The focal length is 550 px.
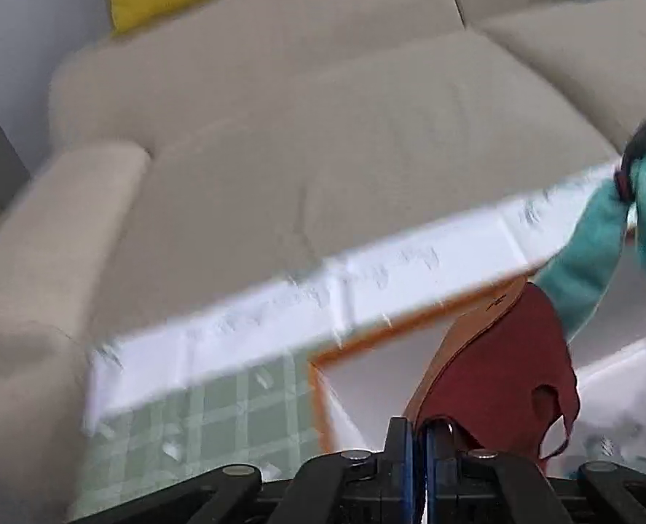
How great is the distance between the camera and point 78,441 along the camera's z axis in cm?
66.3

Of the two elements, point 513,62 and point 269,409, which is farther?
point 513,62

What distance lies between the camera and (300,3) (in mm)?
1016

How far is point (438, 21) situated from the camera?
101.2cm

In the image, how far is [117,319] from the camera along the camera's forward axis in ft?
2.11

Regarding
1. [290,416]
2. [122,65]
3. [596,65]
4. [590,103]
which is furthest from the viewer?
[122,65]

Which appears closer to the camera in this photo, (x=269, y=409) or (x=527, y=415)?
(x=527, y=415)

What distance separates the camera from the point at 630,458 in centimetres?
24.7

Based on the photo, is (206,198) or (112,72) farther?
(112,72)

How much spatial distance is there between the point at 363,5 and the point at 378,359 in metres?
0.91

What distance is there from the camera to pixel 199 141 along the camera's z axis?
0.99 m

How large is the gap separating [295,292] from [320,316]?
0.168 feet

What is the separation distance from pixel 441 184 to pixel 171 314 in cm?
33.0

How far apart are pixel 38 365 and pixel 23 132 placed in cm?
93.5

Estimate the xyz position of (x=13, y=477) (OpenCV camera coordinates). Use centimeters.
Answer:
(-48.9, 30.8, 68.9)

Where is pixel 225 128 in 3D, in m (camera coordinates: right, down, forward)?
(-0.186, -0.246, 0.983)

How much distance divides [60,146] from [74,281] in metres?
0.53

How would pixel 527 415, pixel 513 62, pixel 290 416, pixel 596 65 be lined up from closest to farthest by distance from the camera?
1. pixel 527 415
2. pixel 290 416
3. pixel 596 65
4. pixel 513 62

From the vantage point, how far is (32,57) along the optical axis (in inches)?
47.78

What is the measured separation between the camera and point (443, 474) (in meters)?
0.10

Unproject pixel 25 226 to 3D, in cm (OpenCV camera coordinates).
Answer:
(-52.4, -6.8, 85.1)

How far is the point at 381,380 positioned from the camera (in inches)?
12.08

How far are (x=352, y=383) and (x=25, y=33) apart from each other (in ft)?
4.46
